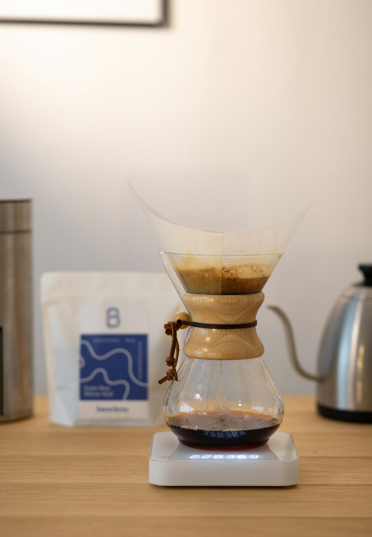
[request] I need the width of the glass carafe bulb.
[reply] about 12.9 cm
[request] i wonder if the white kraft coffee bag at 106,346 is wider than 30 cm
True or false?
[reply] false
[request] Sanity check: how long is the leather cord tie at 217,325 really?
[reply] about 8.8 cm
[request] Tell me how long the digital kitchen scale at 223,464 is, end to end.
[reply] about 16.0 cm
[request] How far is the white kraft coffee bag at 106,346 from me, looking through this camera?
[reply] about 125.9 cm
